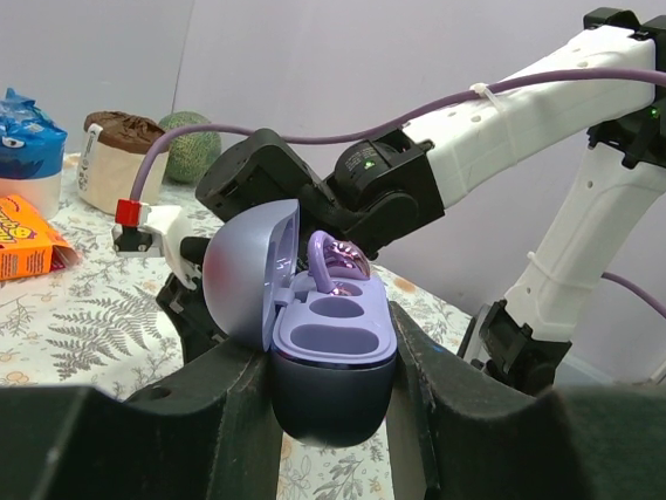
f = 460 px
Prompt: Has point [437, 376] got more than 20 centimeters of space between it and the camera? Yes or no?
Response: no

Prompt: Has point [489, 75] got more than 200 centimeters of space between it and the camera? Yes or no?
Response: no

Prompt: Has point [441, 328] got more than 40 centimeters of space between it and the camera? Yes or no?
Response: yes

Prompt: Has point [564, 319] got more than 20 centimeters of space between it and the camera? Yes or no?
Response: yes

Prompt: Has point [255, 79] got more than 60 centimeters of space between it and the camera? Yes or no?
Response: yes

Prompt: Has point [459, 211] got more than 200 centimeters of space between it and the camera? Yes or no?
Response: no

